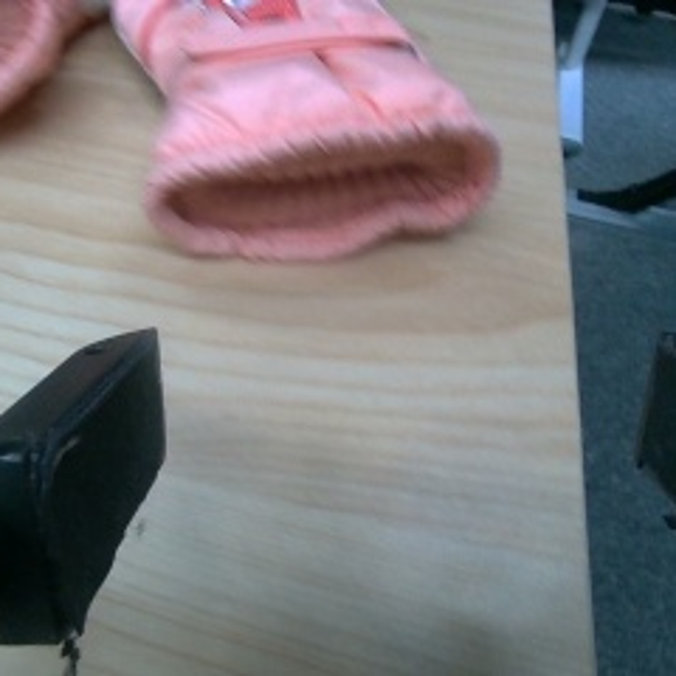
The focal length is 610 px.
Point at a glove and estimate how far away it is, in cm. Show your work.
Pixel: (325, 150)
Edges: (161, 129), (488, 129)
Size in pixels = 488 - 161 = 327 px
Physical size ≈ 8.7 cm
Distance from the camera = focal length * physical size / size in pixels = 610 * 8.7 / 327 = 16.2 cm
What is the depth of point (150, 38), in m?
0.214
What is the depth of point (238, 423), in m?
0.150
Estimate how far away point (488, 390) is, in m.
0.164
